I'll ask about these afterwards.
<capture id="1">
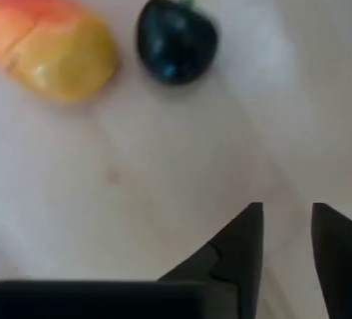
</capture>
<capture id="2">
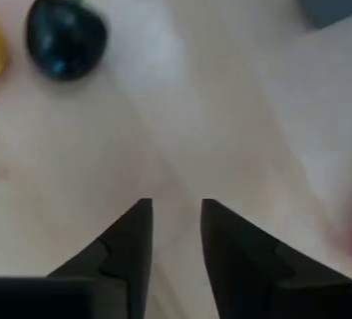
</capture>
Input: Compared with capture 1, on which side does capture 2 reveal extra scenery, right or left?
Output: right
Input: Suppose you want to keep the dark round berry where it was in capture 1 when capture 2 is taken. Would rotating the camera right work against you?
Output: yes
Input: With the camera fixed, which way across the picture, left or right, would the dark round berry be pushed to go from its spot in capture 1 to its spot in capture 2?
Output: left
